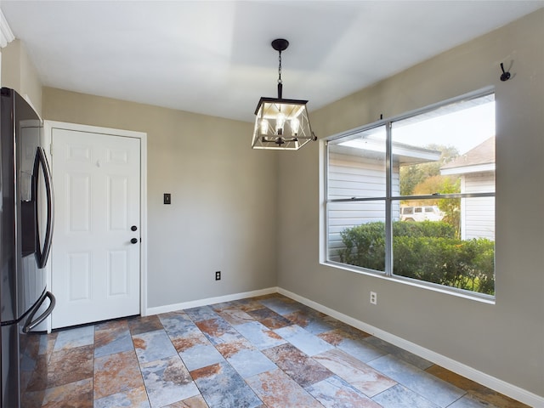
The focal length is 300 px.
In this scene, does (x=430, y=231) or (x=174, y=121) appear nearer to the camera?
(x=430, y=231)

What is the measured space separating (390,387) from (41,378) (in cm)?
218

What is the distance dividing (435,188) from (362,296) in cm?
126

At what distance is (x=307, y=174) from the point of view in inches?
149

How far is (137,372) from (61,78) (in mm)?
2653

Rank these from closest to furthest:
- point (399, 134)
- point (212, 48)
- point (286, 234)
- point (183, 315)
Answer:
1. point (212, 48)
2. point (399, 134)
3. point (183, 315)
4. point (286, 234)

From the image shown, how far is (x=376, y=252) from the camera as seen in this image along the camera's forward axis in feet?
9.84

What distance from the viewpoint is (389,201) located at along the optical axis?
2840mm

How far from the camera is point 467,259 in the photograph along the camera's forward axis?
2273 mm

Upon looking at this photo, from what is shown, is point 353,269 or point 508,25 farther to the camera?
point 353,269

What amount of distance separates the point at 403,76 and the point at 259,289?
308cm

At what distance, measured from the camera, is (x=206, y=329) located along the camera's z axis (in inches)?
120

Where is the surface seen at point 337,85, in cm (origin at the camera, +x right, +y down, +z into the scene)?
(65, -116, 296)

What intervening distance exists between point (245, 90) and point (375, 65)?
1.26m

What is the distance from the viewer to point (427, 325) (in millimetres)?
2428

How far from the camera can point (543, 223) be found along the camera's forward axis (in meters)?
1.82

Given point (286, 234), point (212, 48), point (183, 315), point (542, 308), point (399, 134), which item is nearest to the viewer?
point (542, 308)

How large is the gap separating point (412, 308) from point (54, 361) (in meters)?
2.97

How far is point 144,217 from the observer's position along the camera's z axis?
3422 millimetres

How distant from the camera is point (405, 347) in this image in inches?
102

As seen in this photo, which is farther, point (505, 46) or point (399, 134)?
point (399, 134)

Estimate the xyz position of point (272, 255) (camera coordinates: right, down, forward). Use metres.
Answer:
(0.01, 0.74, 4.32)

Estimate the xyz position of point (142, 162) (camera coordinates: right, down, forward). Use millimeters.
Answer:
(-1468, -467, 3412)
